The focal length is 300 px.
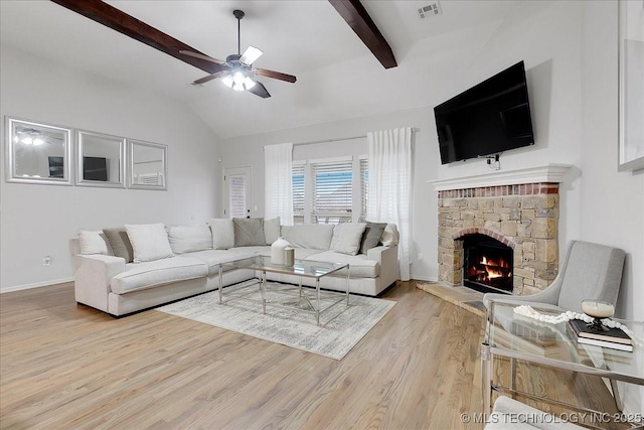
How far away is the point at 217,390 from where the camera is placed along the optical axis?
6.25 ft

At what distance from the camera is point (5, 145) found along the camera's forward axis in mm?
4094

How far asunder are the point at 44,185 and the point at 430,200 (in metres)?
5.75

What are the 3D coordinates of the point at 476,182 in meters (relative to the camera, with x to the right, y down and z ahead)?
(1.89, -0.39, 3.68)

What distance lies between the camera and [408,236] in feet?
15.6

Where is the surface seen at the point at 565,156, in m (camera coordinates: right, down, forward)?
(2.31, -0.56, 2.87)

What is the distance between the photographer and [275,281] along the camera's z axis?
4.55 m

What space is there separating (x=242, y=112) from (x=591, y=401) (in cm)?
630

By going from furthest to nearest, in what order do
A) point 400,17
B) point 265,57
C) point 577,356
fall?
point 265,57
point 400,17
point 577,356

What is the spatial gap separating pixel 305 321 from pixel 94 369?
170 cm

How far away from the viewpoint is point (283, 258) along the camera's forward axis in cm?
345

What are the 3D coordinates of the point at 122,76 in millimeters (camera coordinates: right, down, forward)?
(-3331, -2316, 5023)

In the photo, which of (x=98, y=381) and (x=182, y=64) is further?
(x=182, y=64)

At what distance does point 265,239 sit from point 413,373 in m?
3.59

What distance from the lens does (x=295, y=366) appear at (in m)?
2.19

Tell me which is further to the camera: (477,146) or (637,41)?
(477,146)

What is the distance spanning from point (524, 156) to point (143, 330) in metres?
4.23

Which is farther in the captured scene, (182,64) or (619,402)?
(182,64)

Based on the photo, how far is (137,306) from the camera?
10.7ft

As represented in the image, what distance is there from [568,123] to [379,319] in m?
2.60

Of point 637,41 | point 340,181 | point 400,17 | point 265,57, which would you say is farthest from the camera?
point 340,181

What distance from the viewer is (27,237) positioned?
14.0 feet

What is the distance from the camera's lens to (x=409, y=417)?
5.38ft
